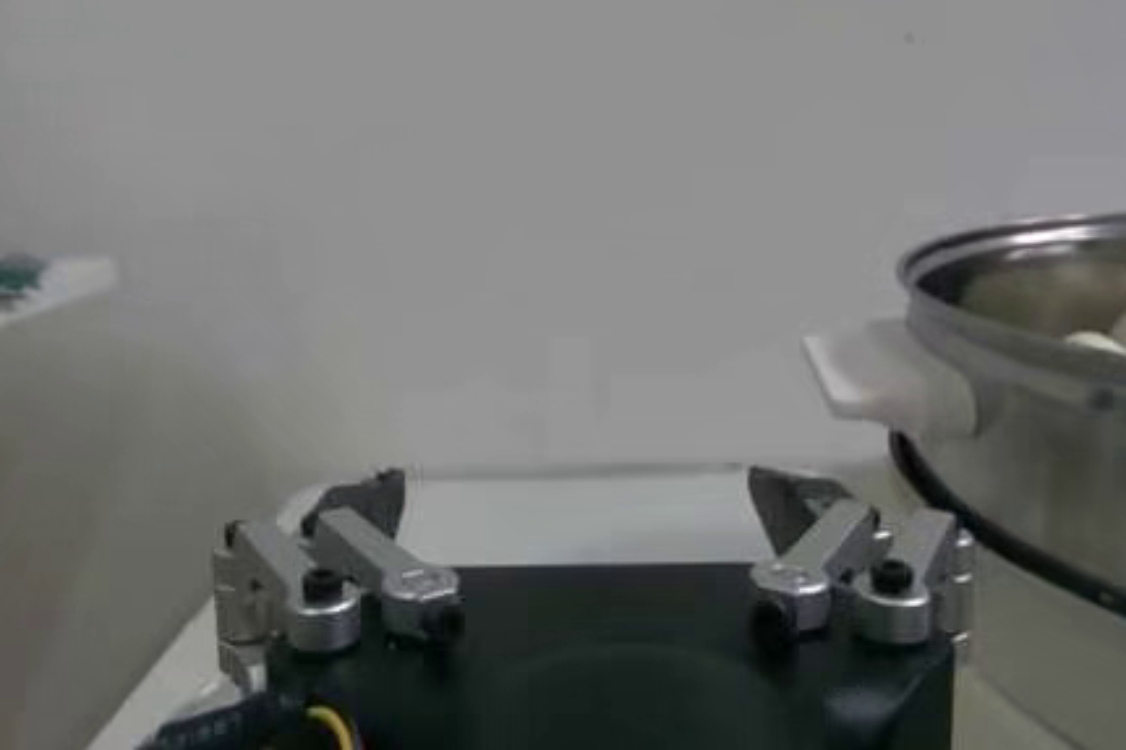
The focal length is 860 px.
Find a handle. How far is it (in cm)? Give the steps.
Location: (884, 382)
Edge pixels: (819, 378), (965, 378)
Size in the image = 965 - 819 = 146 px
Actual size: about 4.7 cm
Depth = focal length * actual size / size in the image = 860 * 4.7 / 146 = 27.7 cm
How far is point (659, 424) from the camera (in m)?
0.688
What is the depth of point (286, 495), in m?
0.732
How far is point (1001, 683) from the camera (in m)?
0.280
